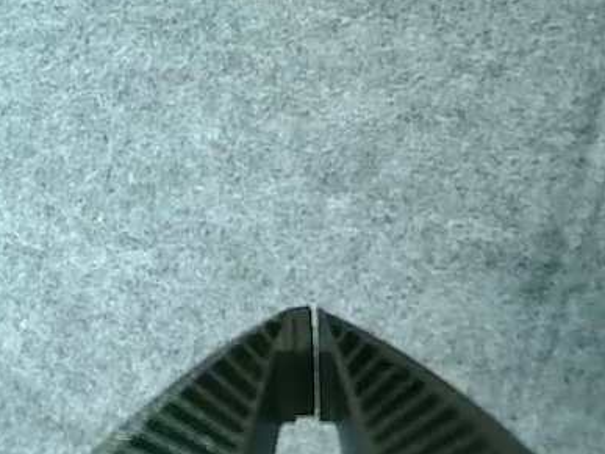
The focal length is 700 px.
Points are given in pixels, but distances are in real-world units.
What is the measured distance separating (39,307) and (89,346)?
2.4 cm

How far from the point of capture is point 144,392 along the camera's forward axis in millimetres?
216

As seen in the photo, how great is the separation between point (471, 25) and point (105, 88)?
0.395 ft

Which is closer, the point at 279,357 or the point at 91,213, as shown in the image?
the point at 279,357

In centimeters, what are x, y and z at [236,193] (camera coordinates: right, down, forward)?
(-2.0, -1.0, 21.2)

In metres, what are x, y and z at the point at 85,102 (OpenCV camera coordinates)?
(-0.071, -0.041, 0.238)

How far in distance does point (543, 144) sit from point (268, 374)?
0.10m

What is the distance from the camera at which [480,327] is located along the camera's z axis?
0.18 m

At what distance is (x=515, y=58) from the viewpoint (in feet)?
0.60

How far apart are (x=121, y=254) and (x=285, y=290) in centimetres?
5.8

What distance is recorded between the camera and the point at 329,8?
0.21 meters

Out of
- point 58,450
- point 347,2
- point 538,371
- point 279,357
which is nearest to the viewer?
point 279,357

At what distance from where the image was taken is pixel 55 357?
0.756 ft

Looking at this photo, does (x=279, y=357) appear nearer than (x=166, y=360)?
Yes

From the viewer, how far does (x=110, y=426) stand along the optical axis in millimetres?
220

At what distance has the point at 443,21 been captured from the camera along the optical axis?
192 millimetres

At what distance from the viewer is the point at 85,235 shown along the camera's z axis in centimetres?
23.2

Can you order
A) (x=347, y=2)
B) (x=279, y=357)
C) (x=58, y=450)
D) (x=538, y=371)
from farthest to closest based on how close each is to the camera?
(x=58, y=450) → (x=347, y=2) → (x=538, y=371) → (x=279, y=357)

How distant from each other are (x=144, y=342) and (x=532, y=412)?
0.375 feet

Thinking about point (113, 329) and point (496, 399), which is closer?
point (496, 399)

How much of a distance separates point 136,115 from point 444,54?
10.1cm

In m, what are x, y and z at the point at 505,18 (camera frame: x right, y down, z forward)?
(0.055, -0.056, 0.185)

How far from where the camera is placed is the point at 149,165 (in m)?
0.23
